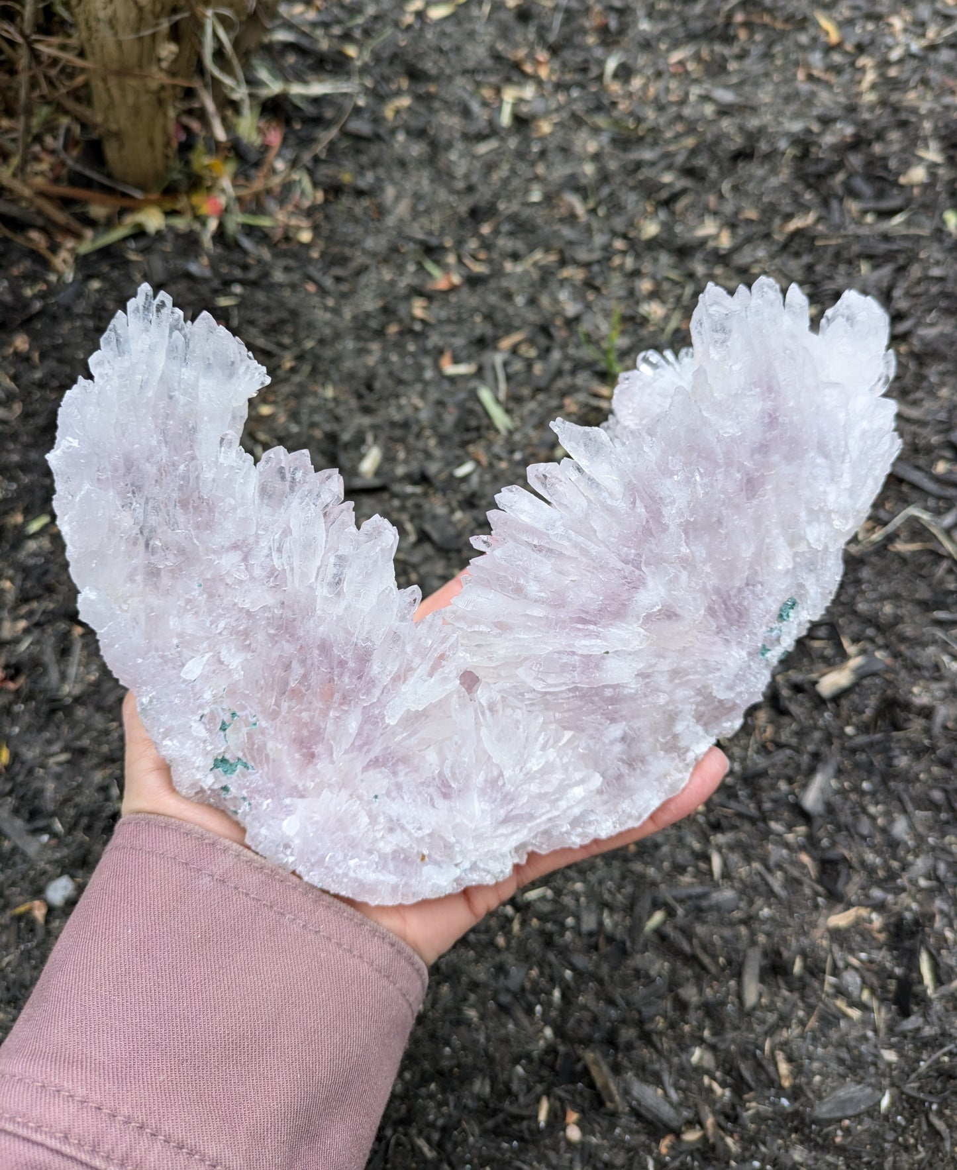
Find the true width of the wood chip at (847, 1102). Give it in inches. Just the number. 0.8
Looking at this photo, what's the depth of the wood chip at (847, 1102)? Give it in inches. Just the number. 38.9
Check the length of the wood chip at (847, 1102). Give it in inches. Just the number. 1.9
